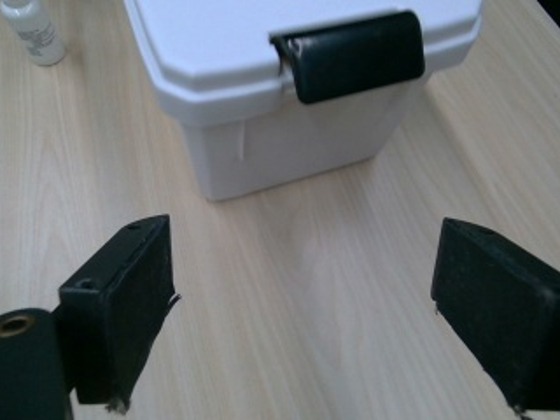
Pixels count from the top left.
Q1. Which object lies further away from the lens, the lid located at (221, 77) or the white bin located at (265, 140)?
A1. white bin

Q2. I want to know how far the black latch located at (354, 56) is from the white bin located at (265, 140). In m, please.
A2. 0.08

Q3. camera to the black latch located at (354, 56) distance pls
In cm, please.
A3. 17

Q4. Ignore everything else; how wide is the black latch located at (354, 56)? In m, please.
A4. 0.03

